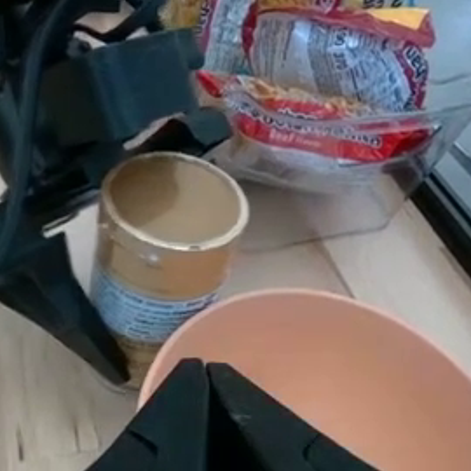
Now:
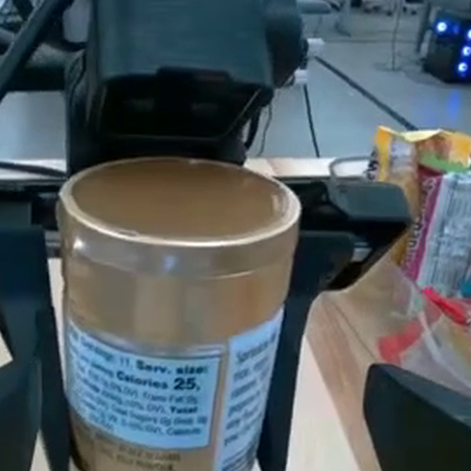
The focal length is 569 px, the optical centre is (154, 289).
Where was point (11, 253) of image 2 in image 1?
moved
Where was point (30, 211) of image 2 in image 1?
moved
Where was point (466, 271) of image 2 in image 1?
[244, 59]
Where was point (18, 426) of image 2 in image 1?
on the gripper
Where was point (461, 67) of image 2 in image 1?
out of view
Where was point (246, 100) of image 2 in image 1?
moved
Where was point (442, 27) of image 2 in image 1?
out of view
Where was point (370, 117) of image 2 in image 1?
out of view
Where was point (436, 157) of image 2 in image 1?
out of view
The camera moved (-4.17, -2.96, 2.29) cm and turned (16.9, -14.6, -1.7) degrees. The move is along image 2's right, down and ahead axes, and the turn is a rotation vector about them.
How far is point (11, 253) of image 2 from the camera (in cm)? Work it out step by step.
Same point in image 1: it moved, so can't triangulate
Depth ≈ 16.7 cm
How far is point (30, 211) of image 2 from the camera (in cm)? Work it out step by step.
Same point in image 1: it moved, so can't triangulate
Depth ≈ 17.9 cm
